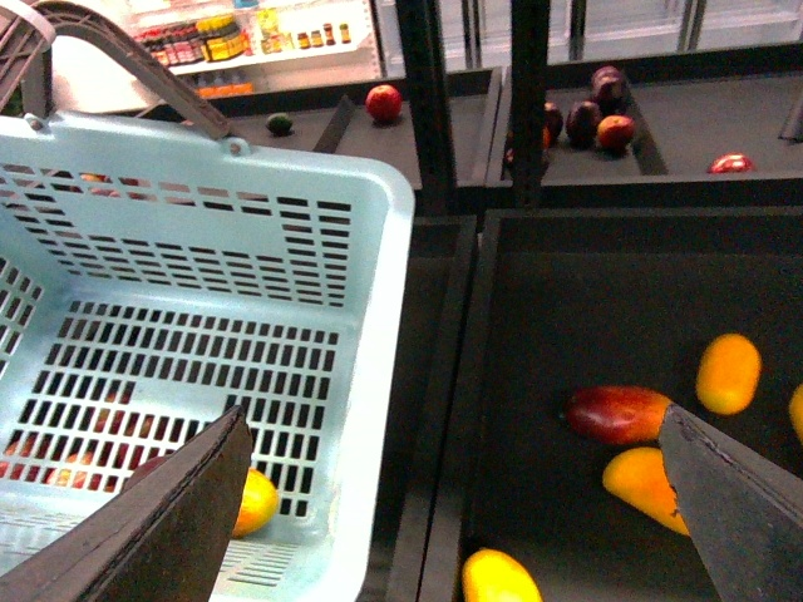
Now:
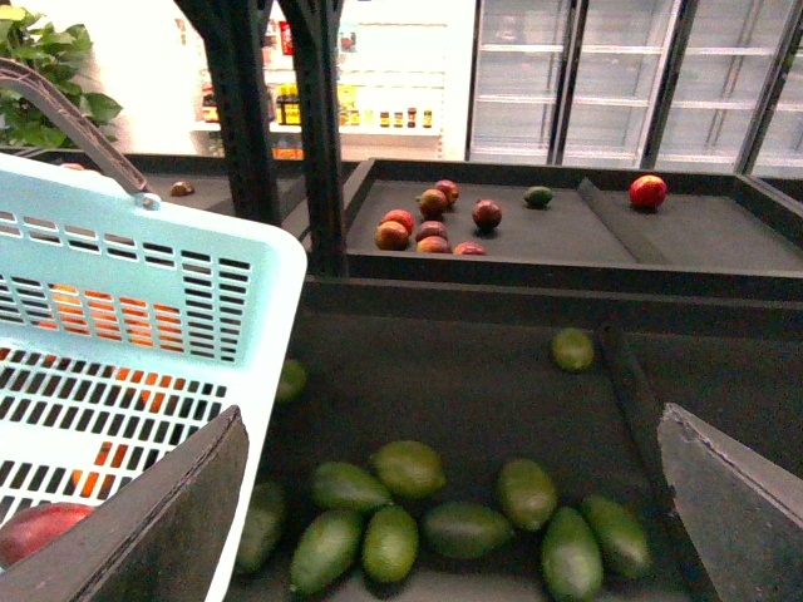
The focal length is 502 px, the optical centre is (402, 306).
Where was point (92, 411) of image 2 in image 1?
[213, 365]
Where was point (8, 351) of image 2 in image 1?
[132, 310]
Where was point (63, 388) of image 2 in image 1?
[185, 343]
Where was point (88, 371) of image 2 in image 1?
[205, 325]
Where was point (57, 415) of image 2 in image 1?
[183, 370]
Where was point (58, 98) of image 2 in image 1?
[124, 41]
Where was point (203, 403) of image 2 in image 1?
[317, 351]
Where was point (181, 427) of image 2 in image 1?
[298, 377]
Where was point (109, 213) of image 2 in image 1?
[199, 165]
